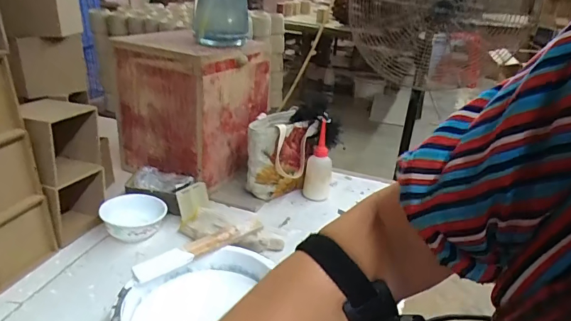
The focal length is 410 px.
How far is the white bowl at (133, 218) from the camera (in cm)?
76.4
